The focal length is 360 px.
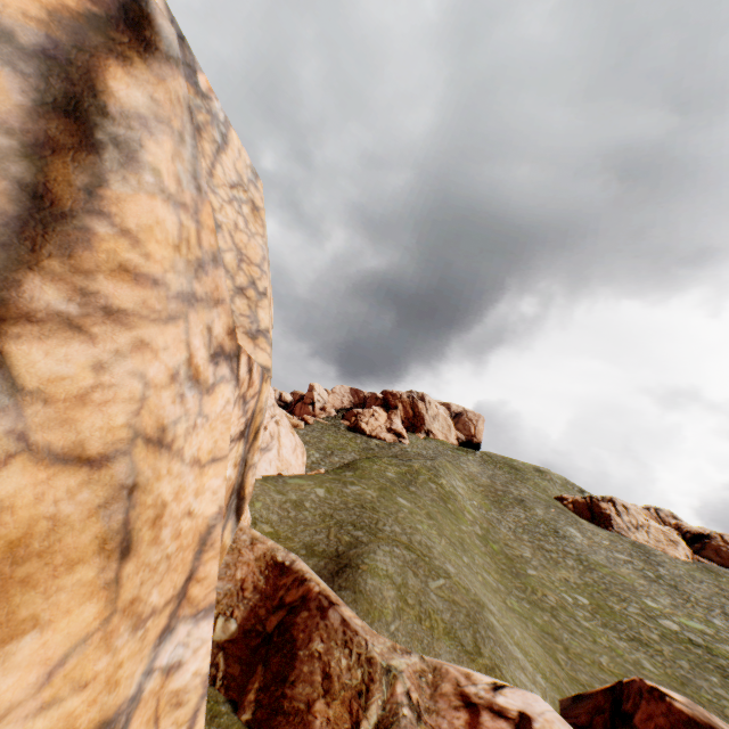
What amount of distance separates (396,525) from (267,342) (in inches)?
659

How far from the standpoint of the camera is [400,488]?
31328 millimetres

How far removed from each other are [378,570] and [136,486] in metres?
14.3

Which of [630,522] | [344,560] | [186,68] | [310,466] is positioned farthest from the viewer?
[630,522]

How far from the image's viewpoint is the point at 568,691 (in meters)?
14.3

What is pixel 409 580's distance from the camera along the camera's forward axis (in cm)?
1559

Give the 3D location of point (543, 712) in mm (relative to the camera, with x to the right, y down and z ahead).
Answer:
(4318, 8376, 8773)

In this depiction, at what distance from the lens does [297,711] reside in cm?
876

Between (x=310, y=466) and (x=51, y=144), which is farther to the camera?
(x=310, y=466)

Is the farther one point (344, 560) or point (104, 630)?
point (344, 560)

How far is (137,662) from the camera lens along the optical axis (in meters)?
4.01

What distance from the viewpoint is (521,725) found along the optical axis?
8.28 m

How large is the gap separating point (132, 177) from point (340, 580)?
1523 cm

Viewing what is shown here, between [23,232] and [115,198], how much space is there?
2.57 feet

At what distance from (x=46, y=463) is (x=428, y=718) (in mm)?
10514

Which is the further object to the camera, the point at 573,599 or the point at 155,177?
the point at 573,599

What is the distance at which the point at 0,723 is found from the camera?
279cm

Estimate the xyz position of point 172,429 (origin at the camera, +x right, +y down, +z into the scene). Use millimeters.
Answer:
(-2197, 750, 4172)

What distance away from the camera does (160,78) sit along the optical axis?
3.45m

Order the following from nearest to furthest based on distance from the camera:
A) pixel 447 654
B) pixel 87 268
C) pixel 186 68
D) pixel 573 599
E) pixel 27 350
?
pixel 27 350, pixel 87 268, pixel 186 68, pixel 447 654, pixel 573 599

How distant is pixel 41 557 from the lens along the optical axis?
9.46 feet

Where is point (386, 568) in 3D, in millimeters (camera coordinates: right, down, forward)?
(958, 8822, 15727)

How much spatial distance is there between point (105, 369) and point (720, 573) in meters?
62.1
